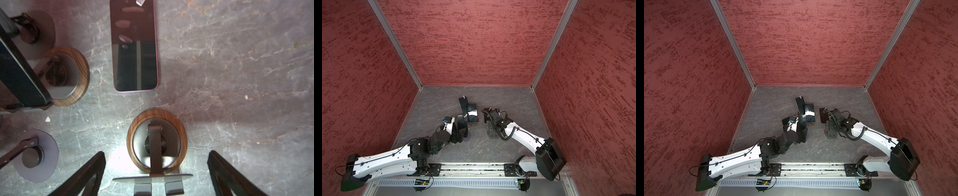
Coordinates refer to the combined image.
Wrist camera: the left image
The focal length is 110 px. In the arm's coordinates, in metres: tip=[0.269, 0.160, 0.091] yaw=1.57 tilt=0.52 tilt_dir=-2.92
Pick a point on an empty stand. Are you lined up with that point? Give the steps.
Empty stand: at (157, 141)
Where the gripper would land: (159, 134)
Offset right in the image ~ -0.003 m
Offset up in the image ~ -0.007 m
Image right, in the arm's axes = (cos(yaw), sin(yaw)) = (cos(1.57), sin(1.57)) = (0.001, 1.000)
Image up, in the arm's axes = (-sin(yaw), cos(yaw)) = (-1.000, 0.001)
Move = offset right * image right + offset up * image up = -0.003 * (0.001, 1.000) + (-0.007) * (-1.000, 0.001) = (0.007, -0.003) m
New position = tip + move = (0.269, 0.160) + (0.007, -0.003) = (0.276, 0.157) m
Length of the move = sqrt(0.007**2 + (-0.003)**2) = 0.008 m
Lined up (within 0.02 m)? 0.008 < 0.02, so yes
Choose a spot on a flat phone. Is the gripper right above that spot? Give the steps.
Flat phone: at (134, 51)
Where the gripper would land: (159, 134)
Offset right in the image ~ -0.038 m
Offset up in the image ~ 0.118 m
Image right, in the arm's axes = (cos(yaw), sin(yaw)) = (cos(1.57), sin(1.57)) = (0.001, 1.000)
Image up, in the arm's axes = (-sin(yaw), cos(yaw)) = (-1.000, 0.001)
Move = offset right * image right + offset up * image up = -0.038 * (0.001, 1.000) + 0.118 * (-1.000, 0.001) = (-0.118, -0.038) m
New position = tip + move = (0.269, 0.160) + (-0.118, -0.038) = (0.151, 0.122) m
Length of the move = sqrt((-0.118)**2 + (-0.038)**2) = 0.124 m
Lined up (within 0.02 m)? 0.124 >= 0.02, so no
